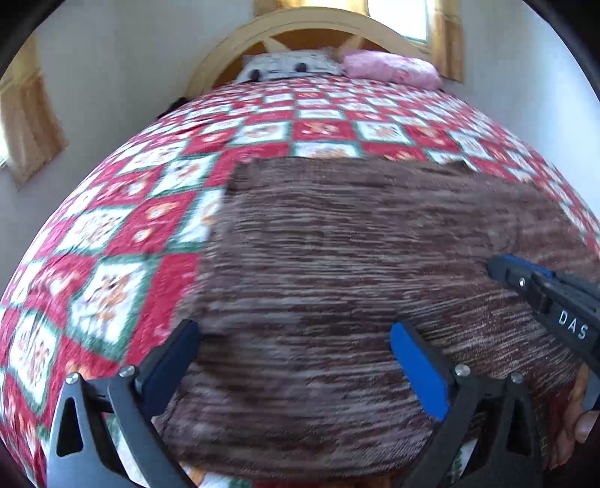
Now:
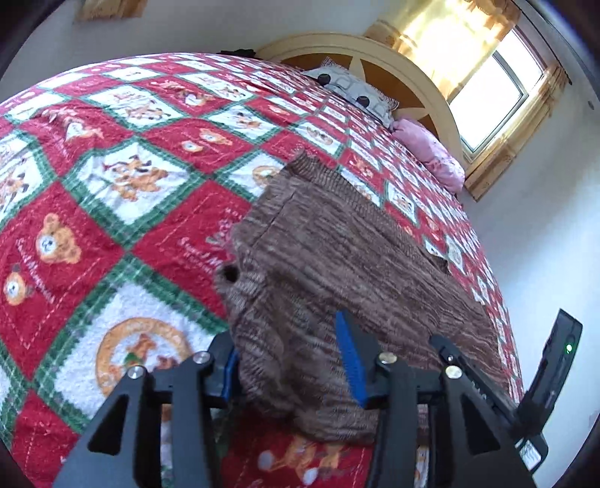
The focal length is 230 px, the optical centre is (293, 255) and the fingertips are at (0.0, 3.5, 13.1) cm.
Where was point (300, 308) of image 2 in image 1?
[272, 348]
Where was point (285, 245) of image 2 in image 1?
[230, 286]
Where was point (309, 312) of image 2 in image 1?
[287, 347]
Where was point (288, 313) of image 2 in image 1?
[260, 360]
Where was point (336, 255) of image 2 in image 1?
[304, 250]
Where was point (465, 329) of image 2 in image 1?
[524, 224]
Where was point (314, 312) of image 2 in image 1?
[292, 343]
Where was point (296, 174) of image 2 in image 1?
[236, 191]
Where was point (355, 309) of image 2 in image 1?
[347, 311]
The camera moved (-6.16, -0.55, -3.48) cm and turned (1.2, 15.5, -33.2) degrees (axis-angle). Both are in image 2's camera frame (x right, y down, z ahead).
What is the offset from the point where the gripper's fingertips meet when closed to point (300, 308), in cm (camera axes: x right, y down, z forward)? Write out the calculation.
Same point in image 1: (272, 348)
Lens distortion: small
Corrected for the turn = (272, 348) rotated by (-1.2, -15.5, 33.2) degrees = (153, 314)
Disparity in x = 153 - 300 = -147 px
Pixels from centre = 153 - 293 = -140 px
Depth = (focal length × move right - pixels from centre × move ahead) / disparity = (230 × (-6.16) - (-140) × (-3.48)) / (-147) = (-1416.8 - 487.2) / (-147) = -1904 / (-147) = 13.0 cm
Right of the camera = (x - centre x) × depth / focal length = (300 - 293) × 13.0 / 230 = 0.4 cm
Down from the camera = (y - centre y) × depth / focal length = (308 - 255) × 13.0 / 230 = 3.0 cm
Offset = (right, down, depth) - fingertips = (0.4, 3.0, 13.0) - (0.0, 3.5, 13.1) = (0.4, -0.5, -0.1) cm
Between the fingers? yes
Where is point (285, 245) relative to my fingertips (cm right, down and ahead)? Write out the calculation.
Same point in image 1: (230, 286)
Lens distortion: small
Corrected for the turn = (230, 286) rotated by (-1.2, -15.5, 33.2) degrees = (150, 231)
Disparity in x = 150 - 285 = -135 px
Pixels from centre = 150 - 293 = -143 px
Depth = (focal length × move right - pixels from centre × move ahead) / disparity = (230 × (-6.16) - (-143) × (-3.48)) / (-135) = (-1416.8 - 497.64) / (-135) = -1914.44 / (-135) = 14.2 cm
Right of the camera = (x - centre x) × depth / focal length = (285 - 293) × 14.2 / 230 = -0.5 cm
Down from the camera = (y - centre y) × depth / focal length = (245 - 255) × 14.2 / 230 = -0.6 cm
Offset = (right, down, depth) - fingertips = (-0.5, -0.6, 14.2) - (0.0, 3.5, 13.1) = (-0.5, -4.1, 1.1) cm
Between the fingers? no
